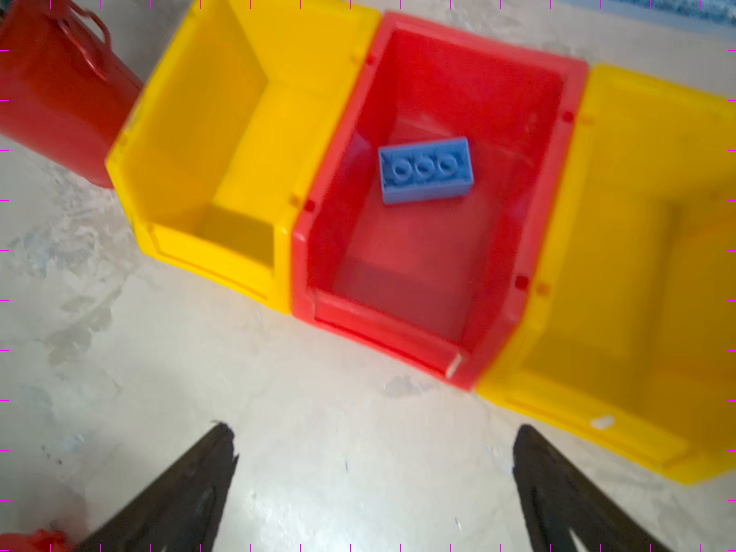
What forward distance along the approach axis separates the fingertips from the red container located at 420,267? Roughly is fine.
14 cm

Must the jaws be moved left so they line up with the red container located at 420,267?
No

